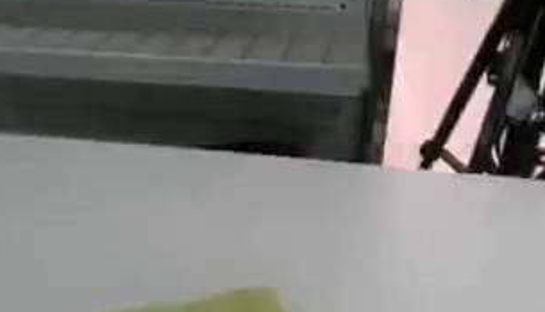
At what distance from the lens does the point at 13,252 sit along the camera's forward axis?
28.2 cm

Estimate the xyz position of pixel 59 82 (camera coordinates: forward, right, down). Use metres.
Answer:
(1.253, -0.442, -0.150)

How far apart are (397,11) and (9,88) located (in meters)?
0.909

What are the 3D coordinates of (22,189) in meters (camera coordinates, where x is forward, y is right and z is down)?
(0.343, -0.145, 0.020)

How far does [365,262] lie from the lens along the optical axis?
0.916 feet

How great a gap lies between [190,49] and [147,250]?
0.639 metres

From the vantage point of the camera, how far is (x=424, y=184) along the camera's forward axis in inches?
14.19

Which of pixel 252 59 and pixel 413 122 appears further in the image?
pixel 413 122

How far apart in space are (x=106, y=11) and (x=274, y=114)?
368 mm

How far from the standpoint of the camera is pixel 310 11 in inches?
44.40

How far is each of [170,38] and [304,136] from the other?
1.257ft

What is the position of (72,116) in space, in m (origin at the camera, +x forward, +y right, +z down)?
(1.268, -0.424, -0.081)

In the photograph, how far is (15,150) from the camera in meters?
0.392

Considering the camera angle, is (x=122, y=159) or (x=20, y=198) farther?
(x=122, y=159)

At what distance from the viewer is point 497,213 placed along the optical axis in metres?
0.329

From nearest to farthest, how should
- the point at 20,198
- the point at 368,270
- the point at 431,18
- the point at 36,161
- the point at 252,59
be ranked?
the point at 368,270 < the point at 20,198 < the point at 36,161 < the point at 252,59 < the point at 431,18

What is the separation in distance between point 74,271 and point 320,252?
0.117 metres

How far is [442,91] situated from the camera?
3.958 ft

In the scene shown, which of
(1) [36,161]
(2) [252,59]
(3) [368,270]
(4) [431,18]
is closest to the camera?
(3) [368,270]

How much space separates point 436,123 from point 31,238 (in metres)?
1.042

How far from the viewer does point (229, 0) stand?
1169 mm

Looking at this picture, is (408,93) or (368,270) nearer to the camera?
(368,270)

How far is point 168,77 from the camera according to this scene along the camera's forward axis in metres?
0.855
